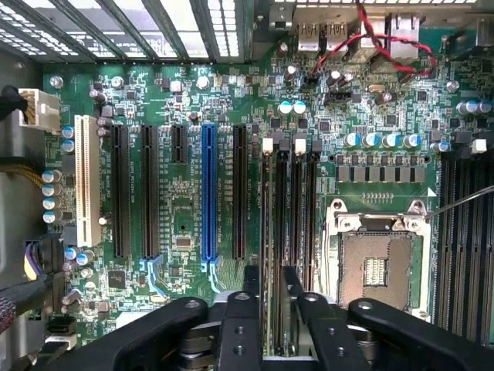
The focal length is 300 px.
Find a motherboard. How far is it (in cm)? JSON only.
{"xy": [203, 173], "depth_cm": 20.4}
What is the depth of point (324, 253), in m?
0.210
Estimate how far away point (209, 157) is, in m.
0.200
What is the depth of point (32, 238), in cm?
20.4
